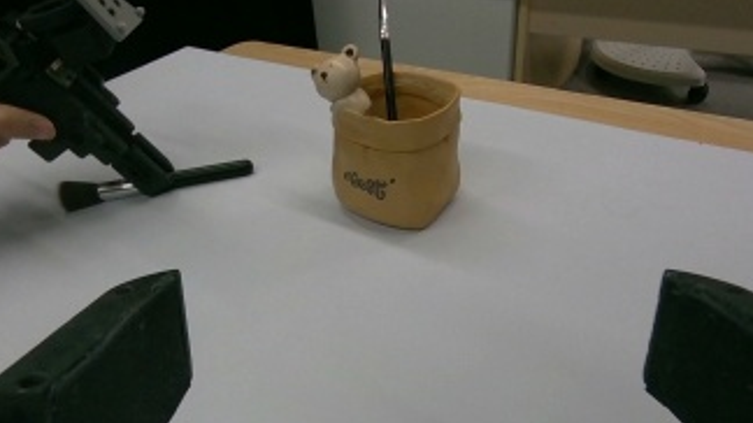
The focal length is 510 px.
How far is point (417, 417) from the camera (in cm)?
22.4
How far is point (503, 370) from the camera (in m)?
0.238
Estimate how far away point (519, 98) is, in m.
0.497
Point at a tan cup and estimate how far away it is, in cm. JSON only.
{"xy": [398, 168], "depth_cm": 29.4}
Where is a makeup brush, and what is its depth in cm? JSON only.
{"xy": [82, 194], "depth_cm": 39.1}
